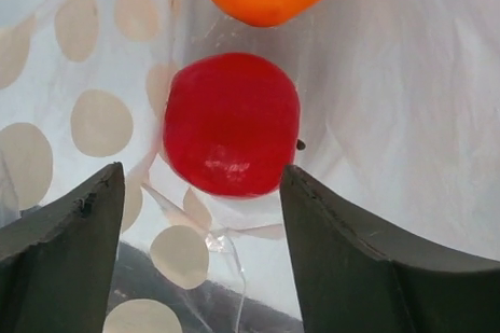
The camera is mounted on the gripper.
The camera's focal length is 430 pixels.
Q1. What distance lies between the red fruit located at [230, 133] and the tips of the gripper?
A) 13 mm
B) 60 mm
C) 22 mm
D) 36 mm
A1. B

